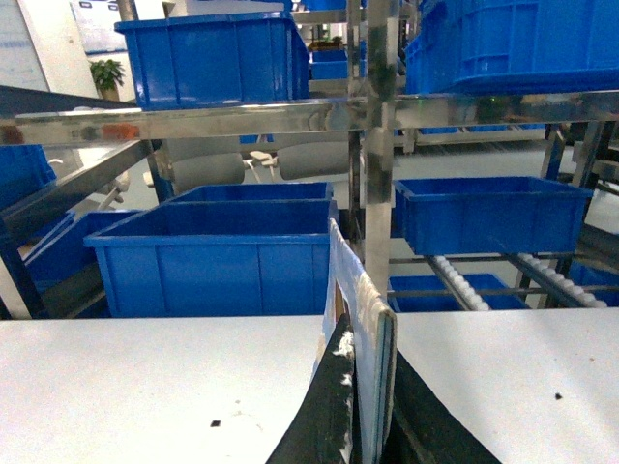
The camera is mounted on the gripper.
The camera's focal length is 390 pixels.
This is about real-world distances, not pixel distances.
Find the distance between the spot at pixel (x=454, y=218) and the spot at pixel (x=164, y=152).
91.5 centimetres
Which of the spot at pixel (x=164, y=152) or the spot at pixel (x=28, y=425) is the shorter distance from the camera?
The spot at pixel (x=28, y=425)
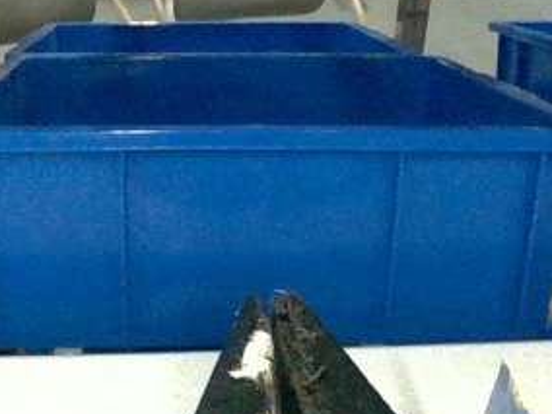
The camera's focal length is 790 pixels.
Find the distance between the spot at pixel (x=255, y=286) and the spot at pixel (x=479, y=241).
16.5 centimetres
Which of the spot at pixel (x=245, y=379) or the spot at pixel (x=102, y=162) is the shorter distance from the camera?
The spot at pixel (x=245, y=379)
